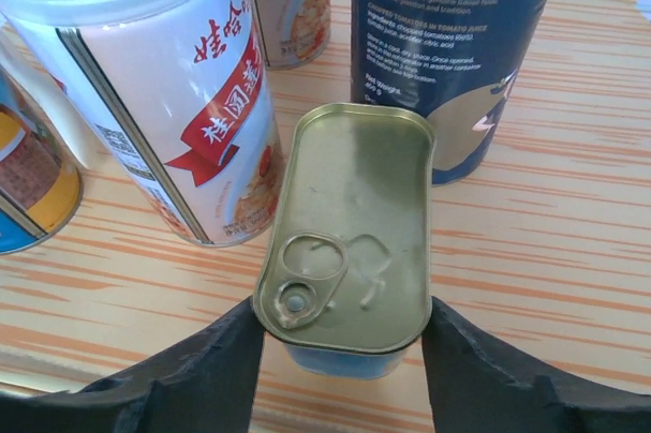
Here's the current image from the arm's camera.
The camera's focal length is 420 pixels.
Question: Slicing the image top to bottom at a point between the dark can at x=442, y=59 and the white-lidded can at x=165, y=77, would the white-lidded can at x=165, y=77 be in the left or right half?
Answer: left

Question: Pushing the dark can at x=442, y=59 in a straight line until it touches the white-lidded can at x=165, y=77: which way does the dark can at x=442, y=59 travel in the camera's view, left or right?
Answer: left

